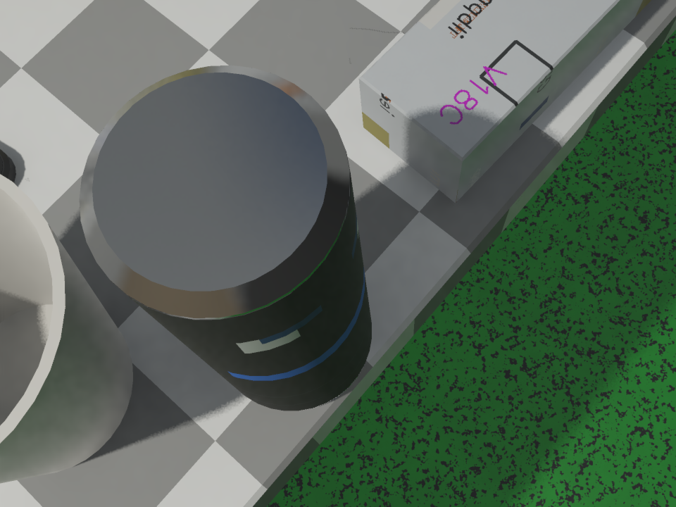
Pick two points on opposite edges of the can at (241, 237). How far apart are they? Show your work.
True size ≈ 5.2 cm
Edges: (166, 327), (336, 127)
Size in the image = √((336 - 166)² + (327 - 127)²) = 262 px
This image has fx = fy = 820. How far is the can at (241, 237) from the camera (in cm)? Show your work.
Depth = focal length · true size / size in the image = 820 · 5.2 / 262 = 16.3 cm
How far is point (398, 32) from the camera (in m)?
0.317
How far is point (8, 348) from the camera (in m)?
0.284
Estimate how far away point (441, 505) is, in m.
0.975
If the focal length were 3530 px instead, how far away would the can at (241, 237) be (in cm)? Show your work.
Depth = focal length · true size / size in the image = 3530 · 5.2 / 262 = 70.1 cm
